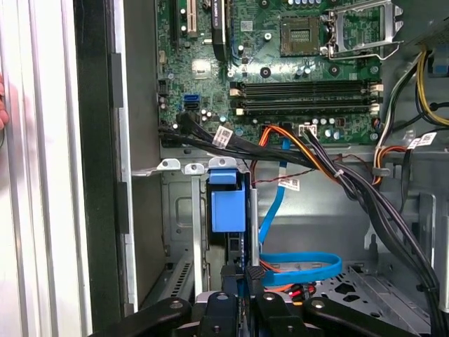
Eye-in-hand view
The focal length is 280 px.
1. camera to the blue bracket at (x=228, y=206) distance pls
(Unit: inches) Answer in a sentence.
The blue bracket at (x=228, y=206) appears at a camera distance of 7 inches.
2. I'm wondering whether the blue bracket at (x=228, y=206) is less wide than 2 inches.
Yes
